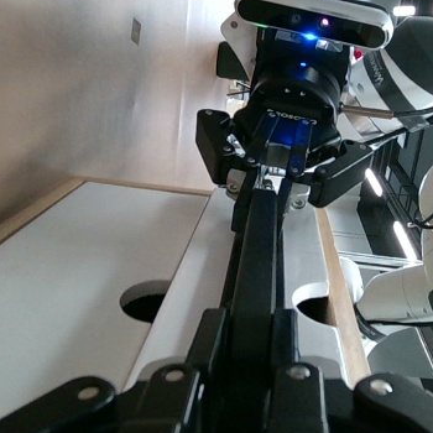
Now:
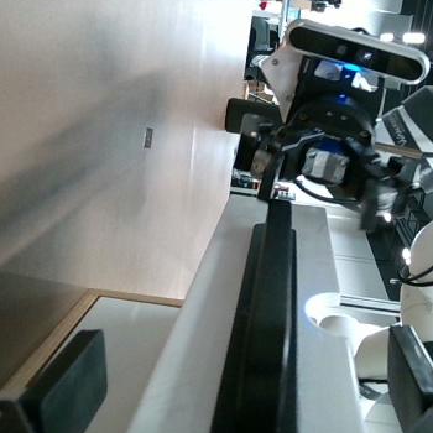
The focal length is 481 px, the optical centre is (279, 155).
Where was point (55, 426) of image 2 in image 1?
on the gripper
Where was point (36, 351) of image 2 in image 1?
[13, 216]
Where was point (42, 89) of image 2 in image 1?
out of view
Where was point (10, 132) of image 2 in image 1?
out of view
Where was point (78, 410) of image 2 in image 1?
on the gripper
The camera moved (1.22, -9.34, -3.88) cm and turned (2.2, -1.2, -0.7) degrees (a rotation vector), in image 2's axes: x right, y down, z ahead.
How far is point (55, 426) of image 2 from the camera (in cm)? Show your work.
In image 1: it moves with the camera, so can't triangulate
Estimated depth ≈ 11.6 cm
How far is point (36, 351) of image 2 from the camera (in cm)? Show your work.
In image 1: (13, 216)
Lens distortion: small
Corrected for the turn = (13, 216) rotated by (-2.2, 1.2, 0.7) degrees = (24, 231)
Parallax in y = 231 - 351 = -120 px
Pixels from centre = 231 - 155 = 76 px
Depth = (focal length × move down - pixels from centre × move ahead) / parallax = (481 × (-9.34) - 76 × (-3.88)) / (-120) = (-4492.54 - (-294.88)) / (-120) = -4197.66 / (-120) = 35.0 cm
